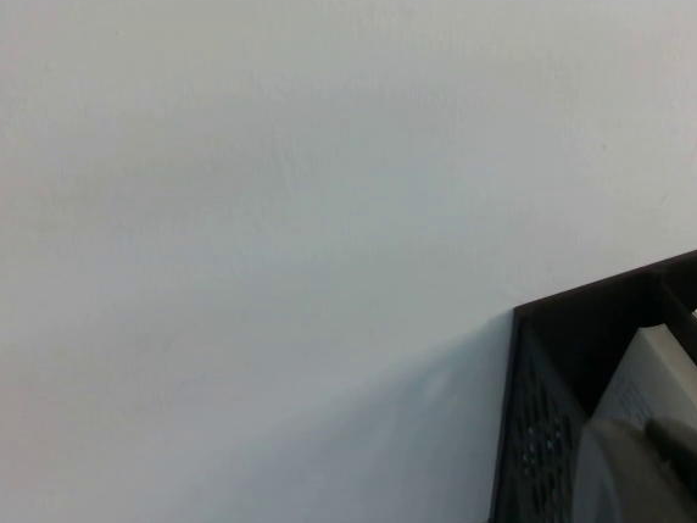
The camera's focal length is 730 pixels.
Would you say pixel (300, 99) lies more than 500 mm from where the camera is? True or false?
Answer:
False
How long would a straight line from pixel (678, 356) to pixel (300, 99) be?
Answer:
275 mm
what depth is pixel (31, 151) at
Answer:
264 mm
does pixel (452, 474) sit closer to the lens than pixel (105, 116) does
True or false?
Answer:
False
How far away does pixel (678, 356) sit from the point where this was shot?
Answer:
424 mm
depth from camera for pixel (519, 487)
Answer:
528 mm
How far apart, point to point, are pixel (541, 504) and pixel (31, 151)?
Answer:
392 mm
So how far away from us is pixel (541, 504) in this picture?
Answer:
495 mm
